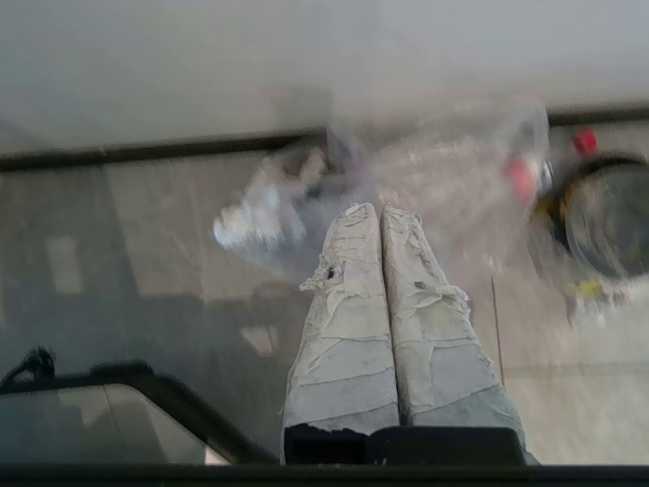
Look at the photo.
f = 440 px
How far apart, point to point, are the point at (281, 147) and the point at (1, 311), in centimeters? 51.7 cm
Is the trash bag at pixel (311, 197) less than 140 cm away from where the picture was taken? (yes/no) Yes
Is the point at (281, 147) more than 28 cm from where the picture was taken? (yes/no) Yes
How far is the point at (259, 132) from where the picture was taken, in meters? 0.667 m
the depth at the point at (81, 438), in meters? 0.410 m
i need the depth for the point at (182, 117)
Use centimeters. 60.5 cm
